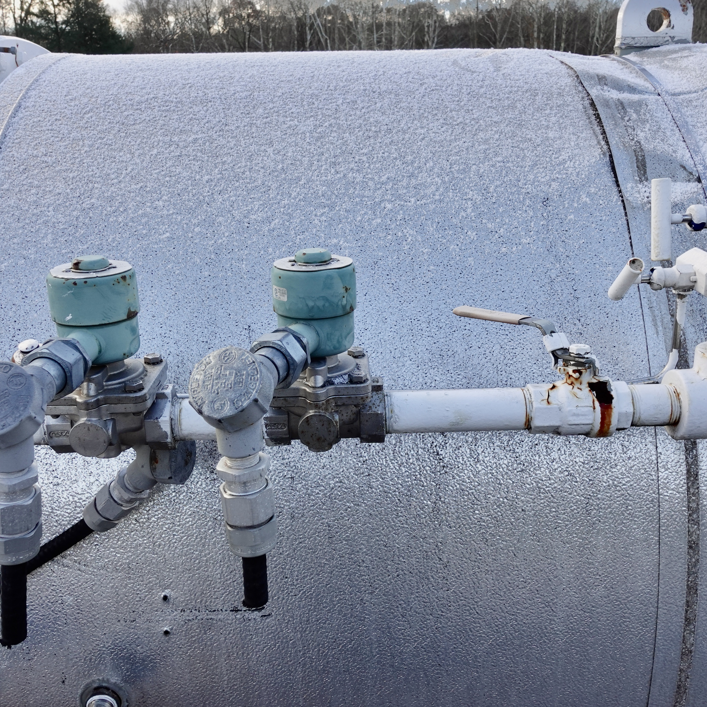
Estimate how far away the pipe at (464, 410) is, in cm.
56.5
